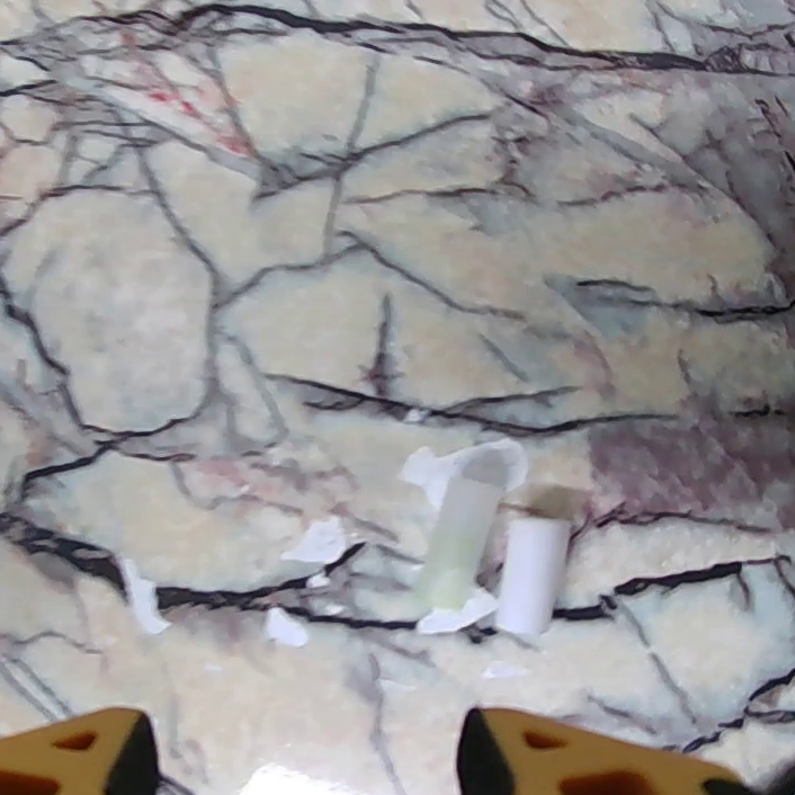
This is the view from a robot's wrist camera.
Operator: Would you need to subtract from the white cap at (537,544)'s x-coordinate to reach the centre's x? Format: JSON
Robot: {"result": "yes"}
Operator: Would the marble sit on the left once the photo is rotated through 180 degrees? Format: JSON
Robot: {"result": "yes"}
Operator: Were the photo reflected across its vertical midline, where would the white cap at (537,544) end up, left or right? Format: JSON
Robot: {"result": "left"}
